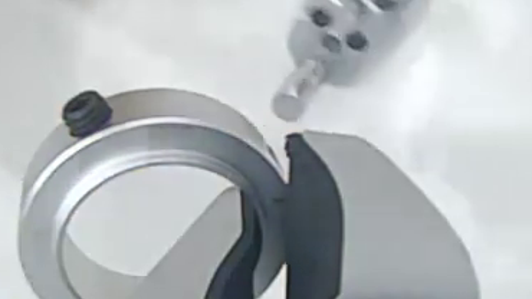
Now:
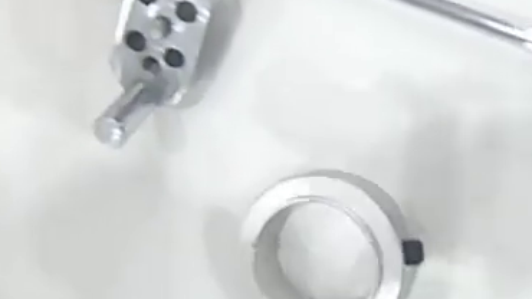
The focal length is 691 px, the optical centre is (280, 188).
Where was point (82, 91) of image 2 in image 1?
[241, 52]
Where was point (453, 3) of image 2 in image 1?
out of view
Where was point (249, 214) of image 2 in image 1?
hidden
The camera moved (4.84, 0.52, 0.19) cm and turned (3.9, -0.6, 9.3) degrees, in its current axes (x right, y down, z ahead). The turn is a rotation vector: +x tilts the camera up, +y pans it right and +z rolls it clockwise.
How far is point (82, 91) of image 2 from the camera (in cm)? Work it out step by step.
In image 1: (241, 52)
Lens distortion: small
Without the rotation = (241, 52) rotated by (-3.9, 0.6, -9.3) degrees = (231, 108)
Shift in x = 231 − 82 = 149 px
Pixels from centre = 231 − 280 = -49 px
Depth = (focal length × move right − pixels from centre × move ahead) ÷ shift = (691 × 4.84 − (-49) × 0.19) ÷ 149 = (3344.44 − (-9.31)) ÷ 149 = 3353.75 ÷ 149 = 22.5 cm
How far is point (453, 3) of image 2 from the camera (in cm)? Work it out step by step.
In image 1: out of view, so can't triangulate
Depth by eye ≈ 17.9 cm
